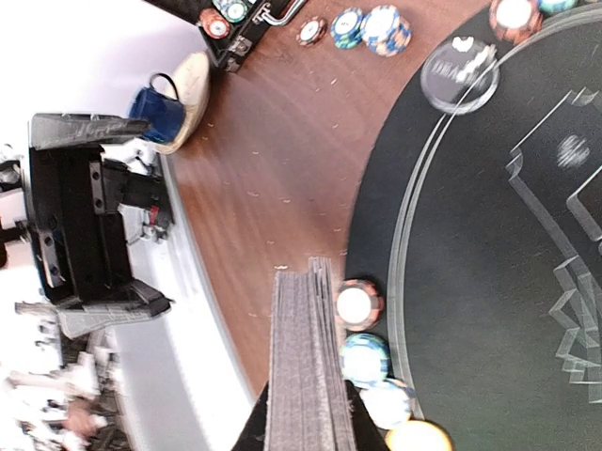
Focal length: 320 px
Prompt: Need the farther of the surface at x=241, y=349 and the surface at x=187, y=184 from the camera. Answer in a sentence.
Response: Measured from the camera, the farther of the surface at x=241, y=349 and the surface at x=187, y=184 is the surface at x=187, y=184.

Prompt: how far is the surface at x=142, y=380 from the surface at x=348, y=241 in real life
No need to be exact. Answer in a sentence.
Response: The real-world distance between the surface at x=348, y=241 and the surface at x=142, y=380 is approximately 55 centimeters.

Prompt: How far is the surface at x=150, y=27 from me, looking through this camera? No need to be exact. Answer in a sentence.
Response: Along the camera's viewing axis, the surface at x=150, y=27 is 51 centimeters out.

